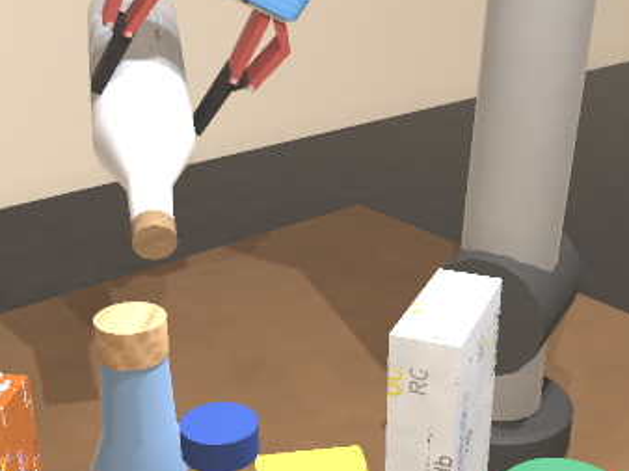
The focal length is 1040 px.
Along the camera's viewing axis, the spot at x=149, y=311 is 0.44 meters out.
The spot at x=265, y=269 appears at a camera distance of 1.04 meters.
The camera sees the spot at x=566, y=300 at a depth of 0.70 meters.
